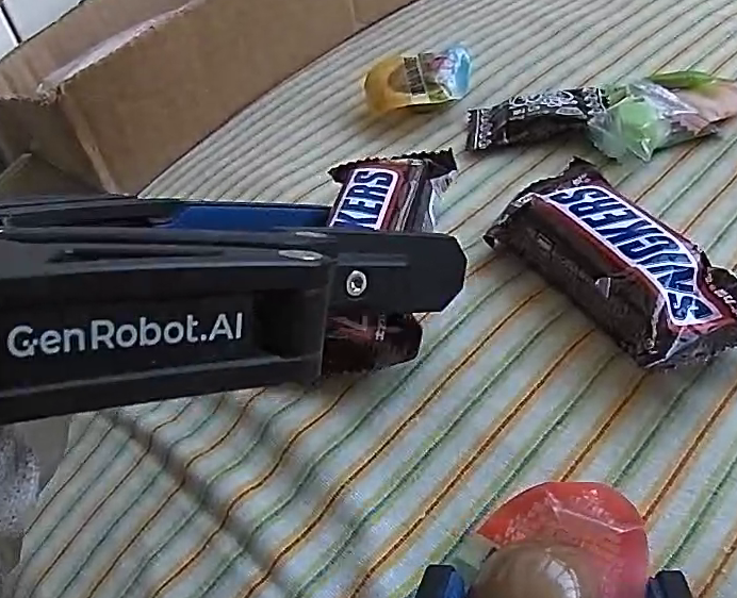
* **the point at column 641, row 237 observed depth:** 149 mm
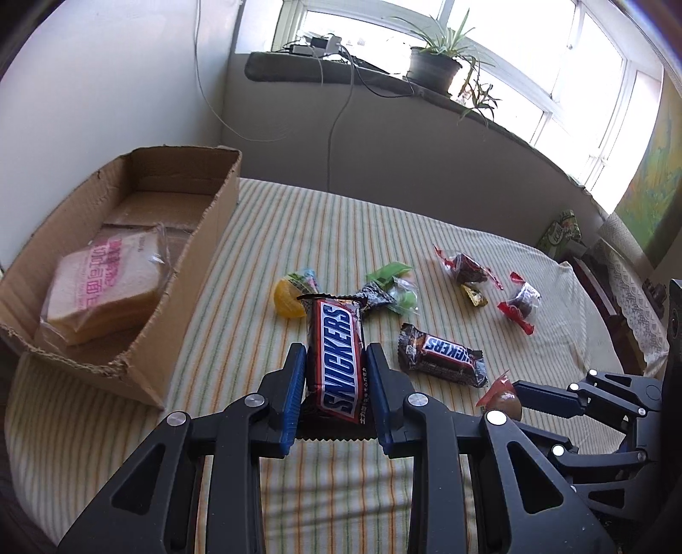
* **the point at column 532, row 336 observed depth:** 247 mm
